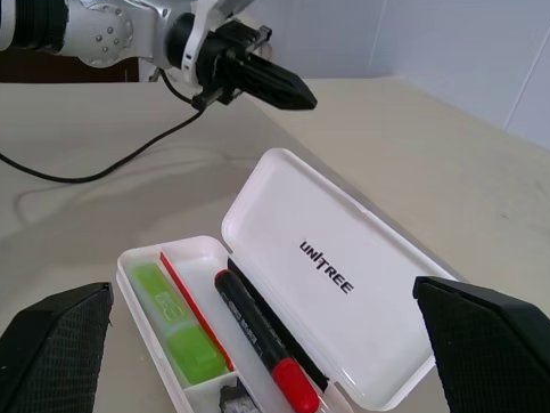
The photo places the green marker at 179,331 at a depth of 283 mm.
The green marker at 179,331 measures 26 mm across.
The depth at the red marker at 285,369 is 266 mm.
